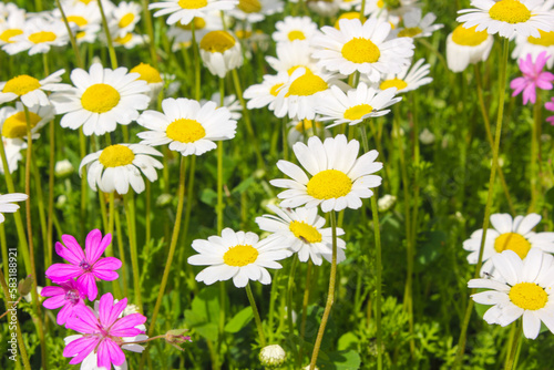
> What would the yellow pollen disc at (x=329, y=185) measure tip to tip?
1.5 cm.
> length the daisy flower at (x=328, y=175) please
3.8 cm.
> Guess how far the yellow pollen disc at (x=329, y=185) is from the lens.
29.2 cm.
